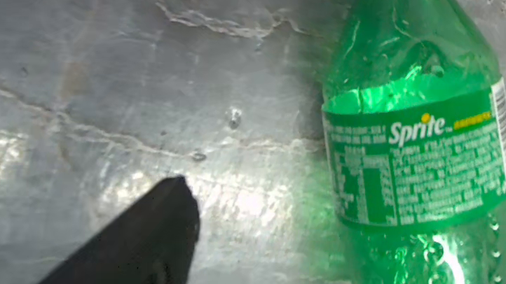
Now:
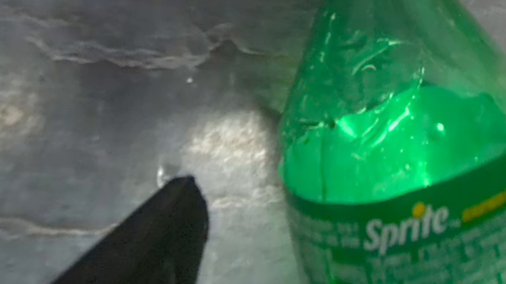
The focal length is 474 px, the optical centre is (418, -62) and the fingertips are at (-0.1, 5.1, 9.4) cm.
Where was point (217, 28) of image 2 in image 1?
[280, 11]
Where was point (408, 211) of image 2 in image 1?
[419, 118]
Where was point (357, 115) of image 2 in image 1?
[380, 77]
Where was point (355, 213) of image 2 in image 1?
[383, 118]
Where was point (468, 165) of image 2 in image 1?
[459, 93]
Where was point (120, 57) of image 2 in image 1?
[214, 24]
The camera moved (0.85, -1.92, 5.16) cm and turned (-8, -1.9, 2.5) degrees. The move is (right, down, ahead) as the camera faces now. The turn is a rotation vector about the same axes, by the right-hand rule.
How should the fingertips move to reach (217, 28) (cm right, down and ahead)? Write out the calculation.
Same point in image 1: (280, 11)
Lens distortion: small
With the camera's turn undone = (280, 11) rotated by (8, 1.9, -2.5) degrees = (300, -51)
Disparity in x = 300 - 217 = 83 px
Pixels from centre = 300 - 418 = -118 px
Depth = (focal length · move right - pixels from centre · move ahead) / disparity = (474 · 0.85 - (-118) · 5.16) / 83 = (402.9 - (-608.88)) / 83 = 1011.78 / 83 = 12.2 cm
Right of the camera = (x - centre x) · depth / focal length = (217 - 418) · 12.2 / 474 = -5.2 cm
Down from the camera = (y - centre y) · depth / focal length = (28 - (-62)) · 12.2 / 474 = 2.3 cm
Offset = (right, down, depth) - fingertips = (-5.2, 2.3, 12.2) - (-0.1, 5.1, 9.4) = (-5.1, -2.8, 2.8) cm
Would the fingertips close on that exact spot? no
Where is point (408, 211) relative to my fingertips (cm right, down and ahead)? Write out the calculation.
Same point in image 1: (419, 118)
Lens distortion: small
With the camera's turn undone = (419, 118) rotated by (8, 1.9, -2.5) degrees = (441, 45)
Disparity in y = 45 - 211 = -166 px
Pixels from centre = 45 - (-62) = 107 px
Depth = (focal length · move down - pixels from centre · move ahead) / disparity = (474 · (-1.92) - 107 · 5.16) / (-166) = (-910.08 - 552.12) / (-166) = -1462.2 / (-166) = 8.8 cm
Right of the camera ≈ -0.2 cm
Down from the camera ≈ 4.8 cm
Offset = (right, down, depth) - fingertips = (-0.2, 4.8, 8.8) - (-0.1, 5.1, 9.4) = (-0.1, -0.3, -0.6) cm
Would the fingertips close on that exact spot? yes
